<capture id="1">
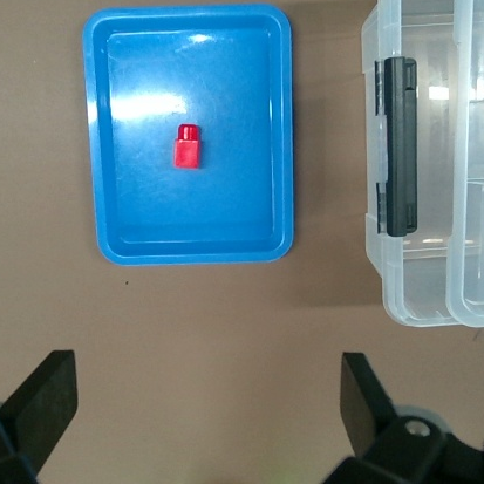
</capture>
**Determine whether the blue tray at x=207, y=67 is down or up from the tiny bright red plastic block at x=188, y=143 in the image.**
up

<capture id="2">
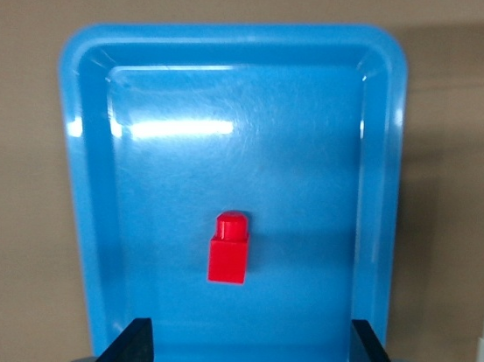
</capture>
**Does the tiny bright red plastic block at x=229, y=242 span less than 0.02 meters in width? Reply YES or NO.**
NO

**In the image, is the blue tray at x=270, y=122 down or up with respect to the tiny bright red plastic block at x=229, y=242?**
up

